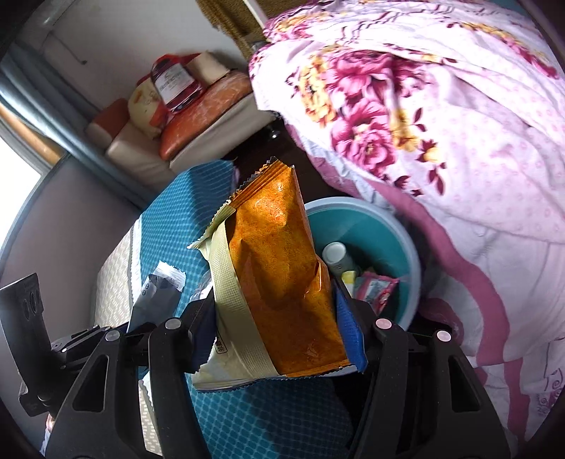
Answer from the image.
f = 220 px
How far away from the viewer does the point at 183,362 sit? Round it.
Maybe 6 cm.
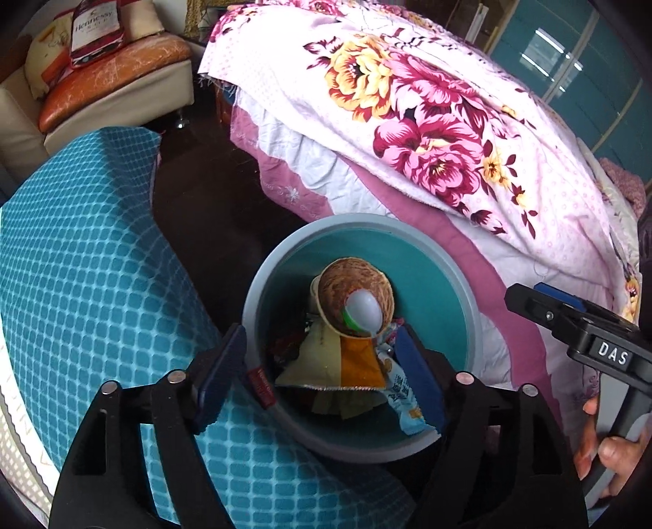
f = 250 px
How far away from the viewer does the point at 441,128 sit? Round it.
Maybe 21 cm.
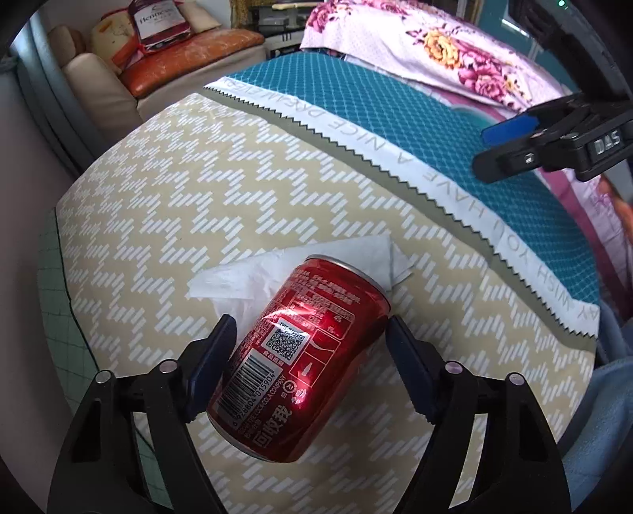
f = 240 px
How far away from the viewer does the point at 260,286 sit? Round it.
Maybe 15 cm.
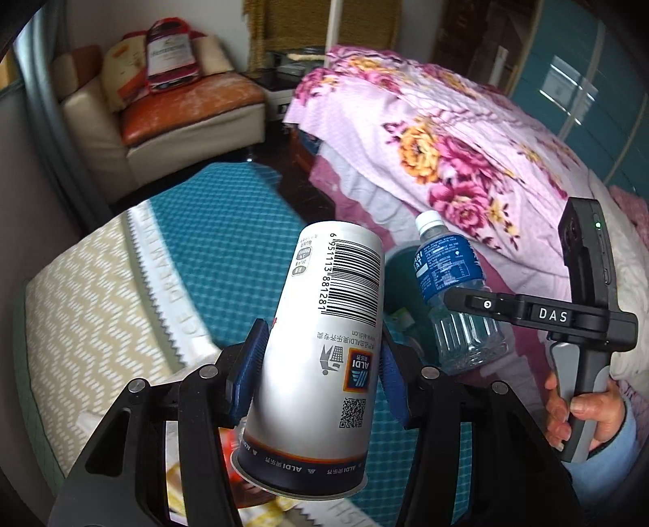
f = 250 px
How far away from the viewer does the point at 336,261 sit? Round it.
Maybe 11 cm.
